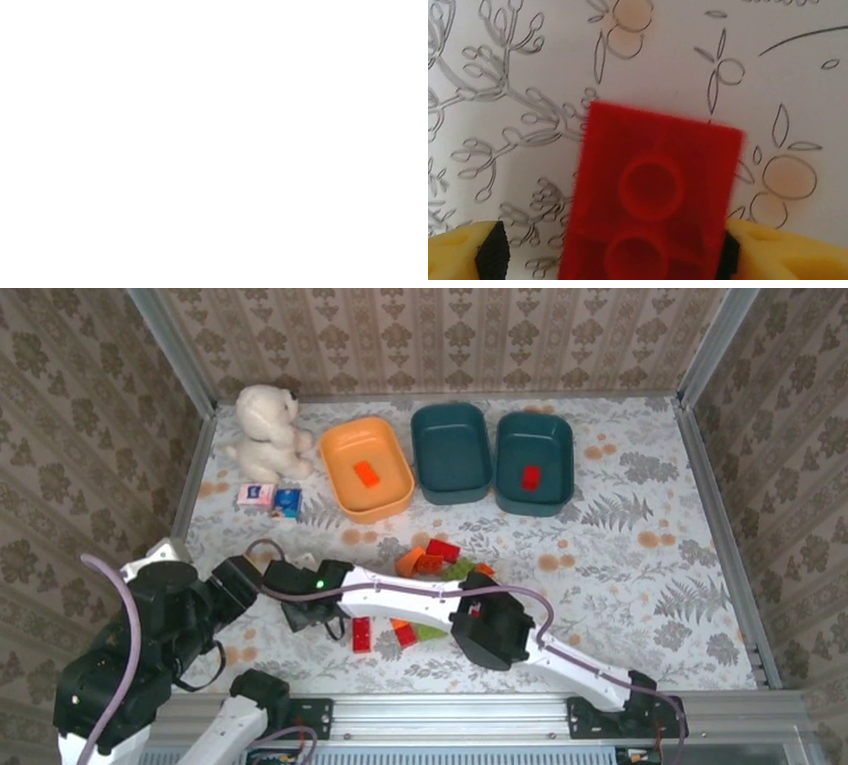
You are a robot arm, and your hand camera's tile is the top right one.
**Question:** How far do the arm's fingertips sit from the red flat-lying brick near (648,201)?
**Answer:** Approximately 2.0 cm.

